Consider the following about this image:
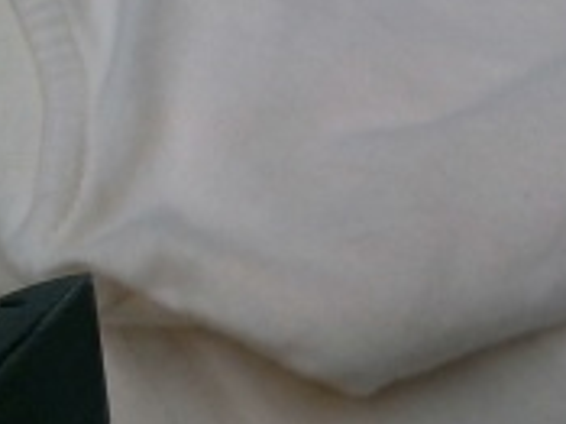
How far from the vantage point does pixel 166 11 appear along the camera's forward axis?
0.144 m

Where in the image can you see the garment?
(447, 137)

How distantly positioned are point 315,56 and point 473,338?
0.200 feet

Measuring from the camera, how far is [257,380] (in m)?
0.115

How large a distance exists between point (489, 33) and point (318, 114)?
4.6 cm

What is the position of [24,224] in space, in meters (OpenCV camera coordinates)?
(-0.036, 0.002, 0.103)

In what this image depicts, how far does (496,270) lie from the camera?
0.371 ft

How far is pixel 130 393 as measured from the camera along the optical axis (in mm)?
116

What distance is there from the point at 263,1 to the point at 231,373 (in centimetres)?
7.6

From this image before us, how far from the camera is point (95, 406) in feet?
0.275

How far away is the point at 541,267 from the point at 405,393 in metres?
0.031

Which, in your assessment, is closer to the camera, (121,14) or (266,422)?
(266,422)

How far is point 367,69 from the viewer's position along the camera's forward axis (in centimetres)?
13.5

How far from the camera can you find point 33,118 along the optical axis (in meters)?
0.123

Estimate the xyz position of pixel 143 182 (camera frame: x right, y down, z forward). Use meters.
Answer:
(-0.021, -0.004, 0.110)

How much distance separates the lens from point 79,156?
0.365 feet

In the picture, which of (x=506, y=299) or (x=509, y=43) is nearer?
(x=506, y=299)
